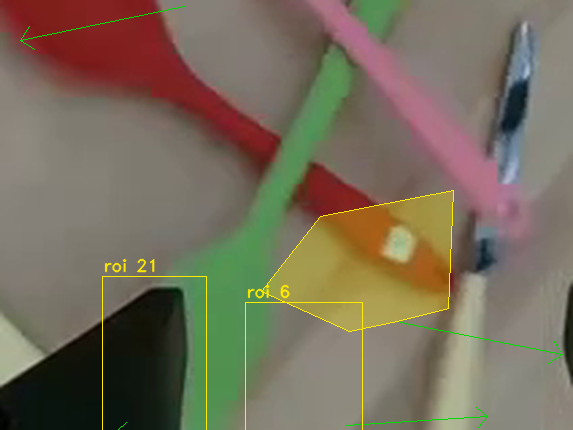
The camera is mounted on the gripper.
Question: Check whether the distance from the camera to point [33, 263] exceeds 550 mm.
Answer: no

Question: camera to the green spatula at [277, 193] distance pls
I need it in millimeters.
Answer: 284

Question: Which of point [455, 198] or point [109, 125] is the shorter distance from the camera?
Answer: point [109, 125]

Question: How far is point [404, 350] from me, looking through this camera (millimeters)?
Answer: 325

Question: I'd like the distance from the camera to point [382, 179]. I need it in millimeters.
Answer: 324

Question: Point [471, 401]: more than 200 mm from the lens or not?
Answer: yes

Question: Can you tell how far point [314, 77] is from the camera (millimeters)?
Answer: 312

